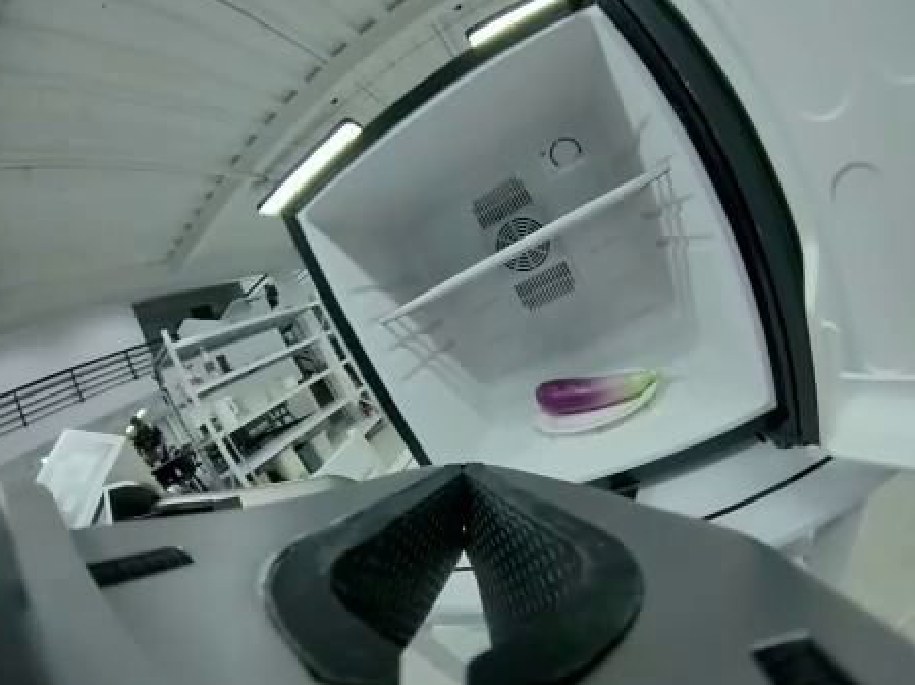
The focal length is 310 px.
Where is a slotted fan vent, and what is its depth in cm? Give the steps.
Location: (508, 196)
Edge pixels: (475, 217), (524, 188)
Size in pixels = √((524 − 475)² + (217 − 188)²) = 57 px
Actual size ≈ 8.8 cm
Depth = focal length × actual size ÷ size in pixels = 310 × 8.8 ÷ 57 = 47.9 cm
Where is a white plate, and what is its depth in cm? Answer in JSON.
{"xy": [567, 425], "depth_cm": 38.6}
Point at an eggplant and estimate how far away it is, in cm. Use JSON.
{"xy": [589, 392], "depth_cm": 38.1}
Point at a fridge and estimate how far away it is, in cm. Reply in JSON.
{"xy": [689, 192], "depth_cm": 23.4}
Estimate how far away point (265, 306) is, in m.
3.241
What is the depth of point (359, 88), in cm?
203.5
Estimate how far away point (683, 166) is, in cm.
22.0
